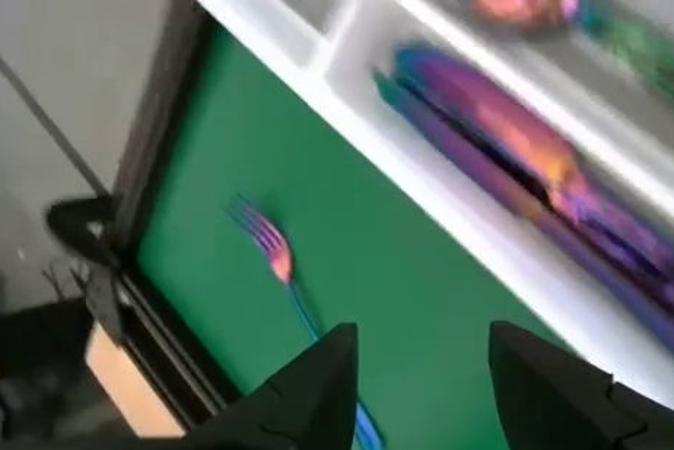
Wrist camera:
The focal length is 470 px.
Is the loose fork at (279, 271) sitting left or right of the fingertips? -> left
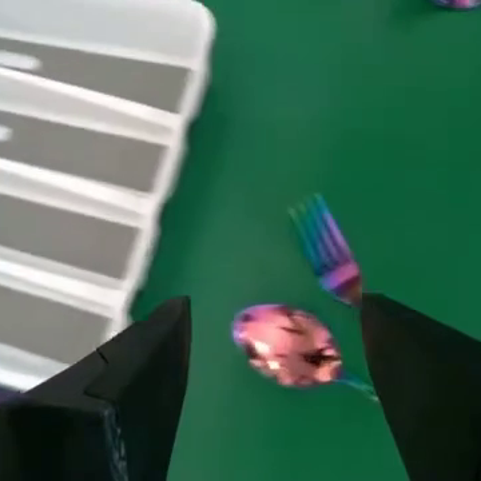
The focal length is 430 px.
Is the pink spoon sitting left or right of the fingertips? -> right
